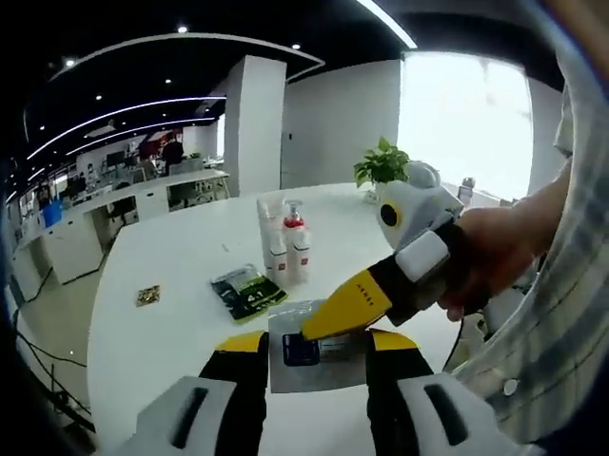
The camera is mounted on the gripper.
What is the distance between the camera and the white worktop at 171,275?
41.1 cm, roughly.
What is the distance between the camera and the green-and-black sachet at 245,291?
39.2 cm, roughly.
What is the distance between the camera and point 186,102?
333.5 cm, roughly.
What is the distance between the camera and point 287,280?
41.8 cm, roughly.
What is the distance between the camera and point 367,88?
210.4 cm, roughly.
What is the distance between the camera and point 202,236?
62.1 cm, roughly.
